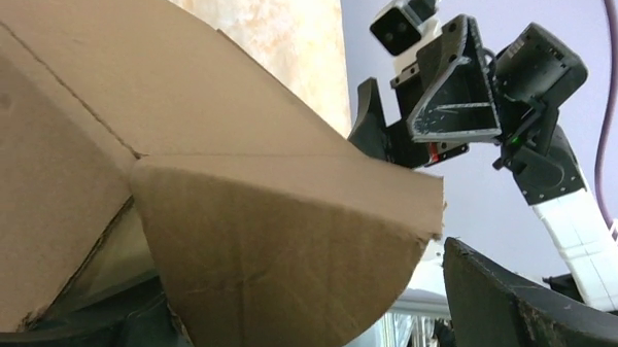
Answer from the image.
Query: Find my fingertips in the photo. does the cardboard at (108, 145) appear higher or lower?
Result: higher
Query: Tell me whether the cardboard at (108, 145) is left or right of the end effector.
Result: left
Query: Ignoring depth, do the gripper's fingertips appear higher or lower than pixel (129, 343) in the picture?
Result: higher
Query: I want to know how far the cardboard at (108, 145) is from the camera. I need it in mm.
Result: 102
